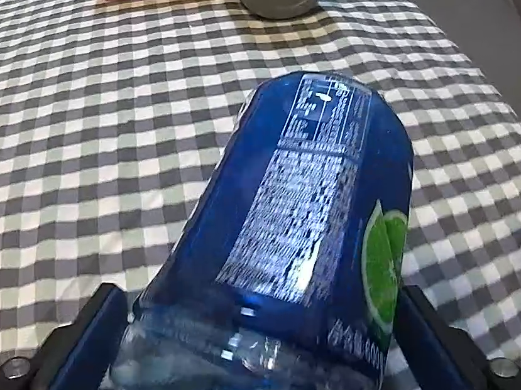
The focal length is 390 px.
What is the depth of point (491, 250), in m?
0.160
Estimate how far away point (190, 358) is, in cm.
7.5
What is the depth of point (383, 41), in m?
0.253
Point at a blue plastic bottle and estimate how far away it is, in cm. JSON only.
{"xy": [260, 335], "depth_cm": 7.3}
